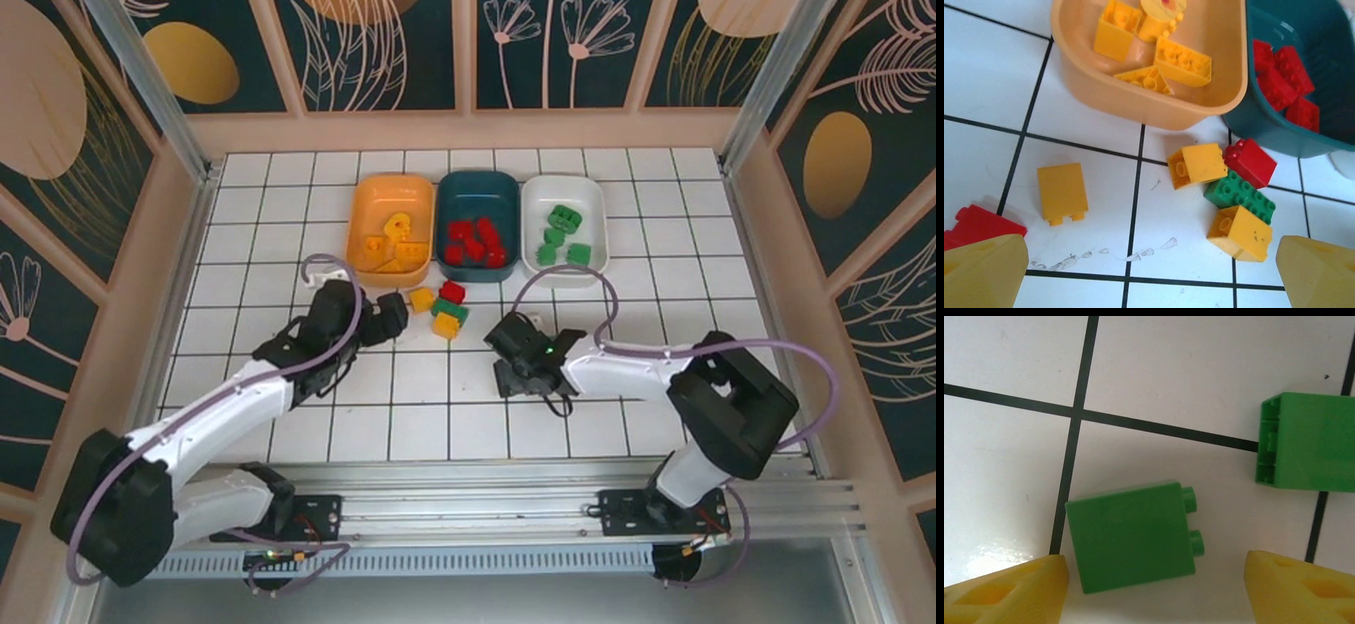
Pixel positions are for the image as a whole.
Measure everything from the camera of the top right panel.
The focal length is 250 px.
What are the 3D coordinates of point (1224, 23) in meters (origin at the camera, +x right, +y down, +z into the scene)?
(0.082, -0.143, 0.273)

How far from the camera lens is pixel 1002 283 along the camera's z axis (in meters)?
0.079

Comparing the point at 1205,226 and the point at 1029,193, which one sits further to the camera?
the point at 1205,226

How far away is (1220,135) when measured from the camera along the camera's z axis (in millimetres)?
274

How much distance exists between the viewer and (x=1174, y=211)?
0.227 meters

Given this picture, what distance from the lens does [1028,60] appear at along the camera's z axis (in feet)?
0.737

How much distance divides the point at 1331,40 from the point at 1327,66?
3.8 cm

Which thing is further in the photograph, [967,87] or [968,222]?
[967,87]

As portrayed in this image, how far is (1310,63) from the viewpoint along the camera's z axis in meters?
0.358

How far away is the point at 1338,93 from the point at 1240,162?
0.187 m

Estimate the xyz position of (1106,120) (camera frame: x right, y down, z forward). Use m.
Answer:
(-0.038, -0.032, 0.233)

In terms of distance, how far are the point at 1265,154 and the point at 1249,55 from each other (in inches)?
3.69

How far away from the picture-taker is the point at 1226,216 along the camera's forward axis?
0.226m

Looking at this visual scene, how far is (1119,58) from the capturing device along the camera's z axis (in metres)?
0.247

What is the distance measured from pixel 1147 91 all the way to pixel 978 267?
0.140 m

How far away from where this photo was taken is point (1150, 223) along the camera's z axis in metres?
0.216

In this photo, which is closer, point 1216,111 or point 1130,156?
point 1216,111
